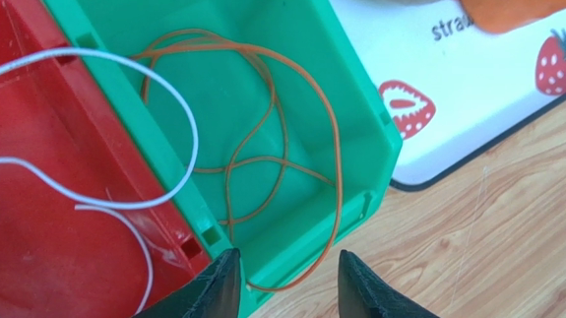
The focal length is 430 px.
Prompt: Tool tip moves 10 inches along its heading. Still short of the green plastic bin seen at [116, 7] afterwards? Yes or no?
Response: no

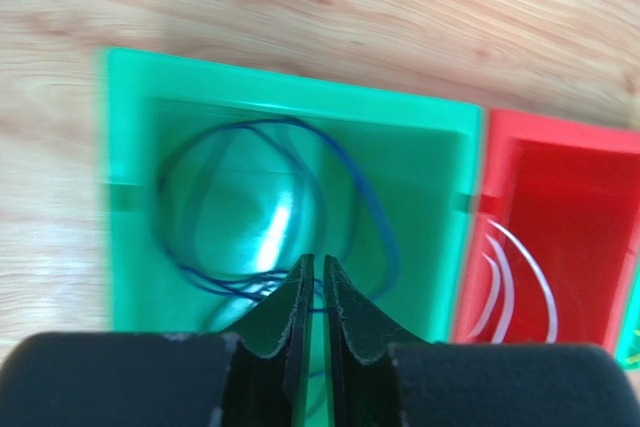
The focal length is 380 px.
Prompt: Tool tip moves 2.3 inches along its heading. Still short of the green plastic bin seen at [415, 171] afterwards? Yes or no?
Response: no

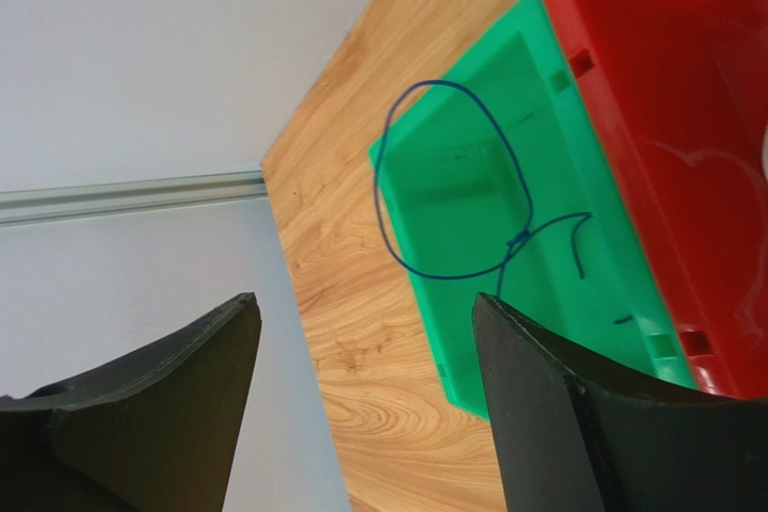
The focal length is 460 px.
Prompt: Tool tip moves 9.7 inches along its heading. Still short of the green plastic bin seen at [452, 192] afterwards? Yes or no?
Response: no

